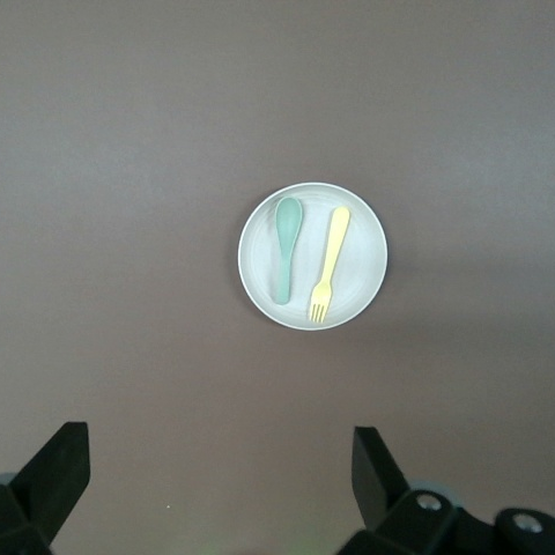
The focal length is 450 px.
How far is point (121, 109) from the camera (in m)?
0.605
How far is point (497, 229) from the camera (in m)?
0.612
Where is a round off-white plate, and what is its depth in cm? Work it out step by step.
Location: (363, 257)
Edge pixels: (238, 256), (386, 256)
Apparent span = 386 - 238 = 148 px
Physical span ~ 20.2 cm
Distance = focal length * physical span / apparent span = 450 * 20.2 / 148 = 61.4 cm
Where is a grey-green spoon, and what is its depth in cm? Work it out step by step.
Location: (288, 219)
Edge pixels: (278, 302), (291, 198)
Apparent span = sqrt((291 - 278)**2 + (302 - 198)**2) = 105 px
Physical span ~ 14.5 cm
Distance = focal length * physical span / apparent span = 450 * 14.5 / 105 = 62.1 cm
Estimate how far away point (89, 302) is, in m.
0.648
